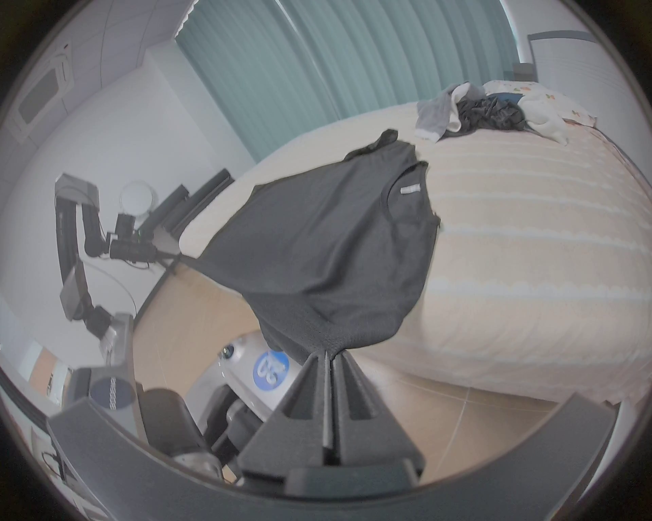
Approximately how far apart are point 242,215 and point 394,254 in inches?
19.18

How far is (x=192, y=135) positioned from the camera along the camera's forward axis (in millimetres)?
1675

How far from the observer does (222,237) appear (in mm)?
466

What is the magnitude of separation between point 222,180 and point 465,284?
2831mm

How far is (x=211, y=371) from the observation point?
0.40 metres

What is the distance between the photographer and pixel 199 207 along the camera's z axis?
1992 millimetres

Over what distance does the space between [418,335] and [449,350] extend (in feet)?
0.12

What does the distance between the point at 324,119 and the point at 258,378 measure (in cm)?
216.0

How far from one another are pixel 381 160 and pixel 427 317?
14.33 inches

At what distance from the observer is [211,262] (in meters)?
0.39

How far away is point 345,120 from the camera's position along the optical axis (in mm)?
1071

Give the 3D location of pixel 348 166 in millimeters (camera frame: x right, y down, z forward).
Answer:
(59, -242, 417)

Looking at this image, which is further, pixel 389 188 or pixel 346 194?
pixel 346 194

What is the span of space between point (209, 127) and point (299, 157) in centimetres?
226.1

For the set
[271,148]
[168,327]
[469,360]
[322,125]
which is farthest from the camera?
[271,148]

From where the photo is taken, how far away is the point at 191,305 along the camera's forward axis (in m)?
1.22

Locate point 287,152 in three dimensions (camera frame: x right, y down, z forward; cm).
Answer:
(-24.6, -69.1, 100.3)

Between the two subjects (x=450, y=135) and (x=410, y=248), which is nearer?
(x=410, y=248)

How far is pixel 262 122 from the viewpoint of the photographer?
1844 millimetres

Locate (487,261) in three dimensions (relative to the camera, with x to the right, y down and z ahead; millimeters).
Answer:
(164, 1, 140)

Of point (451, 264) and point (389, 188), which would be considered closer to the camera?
point (451, 264)

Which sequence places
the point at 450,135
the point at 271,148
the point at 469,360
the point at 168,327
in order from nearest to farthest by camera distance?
the point at 469,360, the point at 450,135, the point at 168,327, the point at 271,148

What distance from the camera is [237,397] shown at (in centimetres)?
36.9
